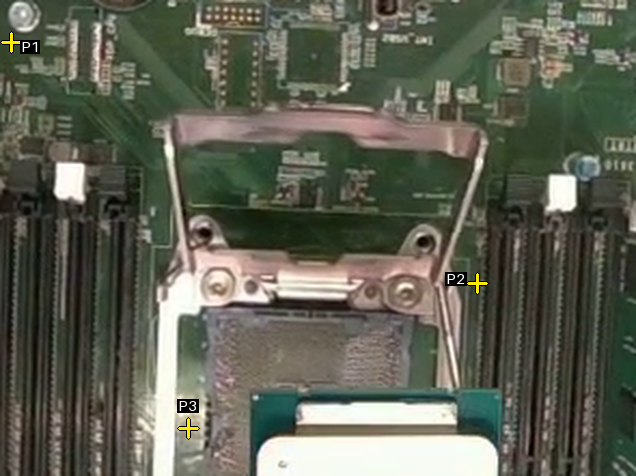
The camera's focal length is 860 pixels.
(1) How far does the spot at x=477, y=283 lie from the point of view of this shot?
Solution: around 220 mm
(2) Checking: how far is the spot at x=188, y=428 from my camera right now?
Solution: around 221 mm
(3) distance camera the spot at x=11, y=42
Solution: around 213 mm
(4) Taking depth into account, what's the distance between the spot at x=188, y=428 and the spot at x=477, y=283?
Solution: around 83 mm
